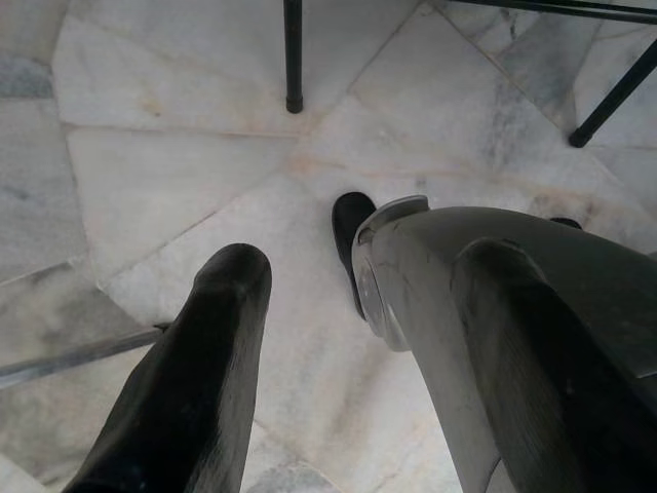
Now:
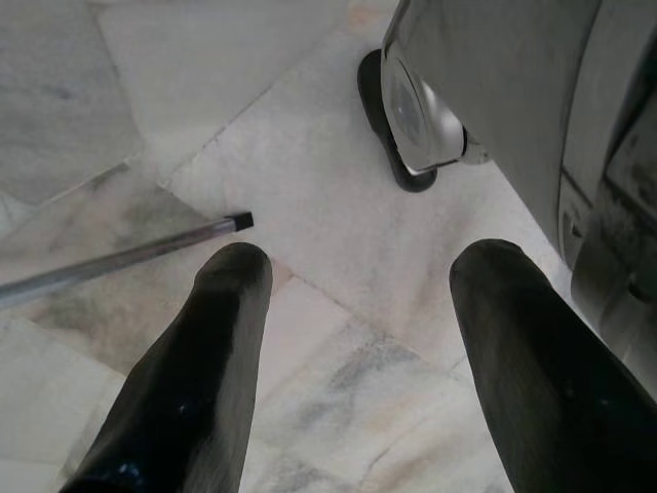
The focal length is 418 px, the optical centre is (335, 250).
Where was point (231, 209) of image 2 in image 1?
[162, 317]
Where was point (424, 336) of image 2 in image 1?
[337, 463]
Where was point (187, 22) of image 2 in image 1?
[146, 149]
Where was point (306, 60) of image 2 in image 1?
[249, 194]
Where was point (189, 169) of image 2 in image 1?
[128, 276]
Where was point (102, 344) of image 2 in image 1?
[9, 436]
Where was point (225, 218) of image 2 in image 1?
[154, 327]
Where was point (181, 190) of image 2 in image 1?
[117, 294]
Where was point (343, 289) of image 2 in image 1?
[261, 406]
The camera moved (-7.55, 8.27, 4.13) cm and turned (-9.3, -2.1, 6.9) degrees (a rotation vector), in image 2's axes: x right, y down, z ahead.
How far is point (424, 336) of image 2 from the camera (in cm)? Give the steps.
Match in image 1: (337, 463)
Lens distortion: small
Without the rotation = (337, 463) rotated by (9.3, 2.1, -6.9) degrees = (372, 381)
Parallax in x = 372 - 424 = -52 px
Pixels from centre = 372 - 335 = 37 px
Depth = (focal length · move right - pixels from centre · move ahead) / parallax = (418 · (-7.55) - 37 · 4.13) / (-52) = (-3155.9 - 152.81) / (-52) = -3308.71 / (-52) = 63.6 cm
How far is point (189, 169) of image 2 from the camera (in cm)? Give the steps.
Match in image 1: (128, 276)
Lens distortion: small
Without the rotation = (128, 276) rotated by (9.3, 2.1, -6.9) degrees = (148, 232)
Parallax in y = 232 - 169 = 63 px
Pixels from centre = 232 - 250 = -18 px
Depth = (focal length · move down - pixels from centre · move ahead) / parallax = (418 · 8.27 - (-18) · 4.13) / 63 = (3456.86 - (-74.34)) / 63 = 3531.2 / 63 = 56.1 cm
